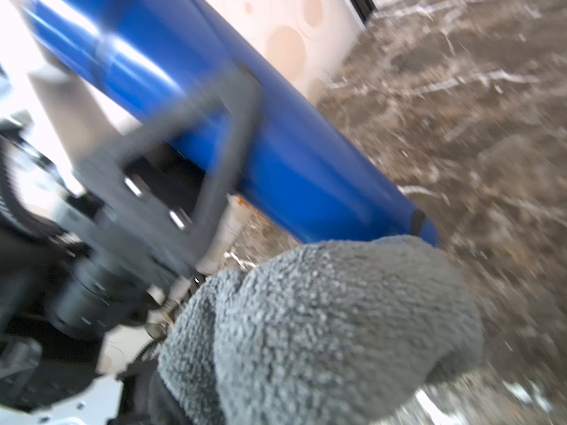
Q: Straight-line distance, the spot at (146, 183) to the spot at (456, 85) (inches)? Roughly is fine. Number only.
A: 16
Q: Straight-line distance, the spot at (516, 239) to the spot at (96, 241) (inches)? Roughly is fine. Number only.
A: 13
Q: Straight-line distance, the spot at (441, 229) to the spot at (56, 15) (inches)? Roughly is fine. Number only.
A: 13
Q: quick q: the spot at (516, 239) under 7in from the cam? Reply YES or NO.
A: NO
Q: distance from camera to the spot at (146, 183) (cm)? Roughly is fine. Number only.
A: 12
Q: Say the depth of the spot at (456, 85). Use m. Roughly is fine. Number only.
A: 0.35
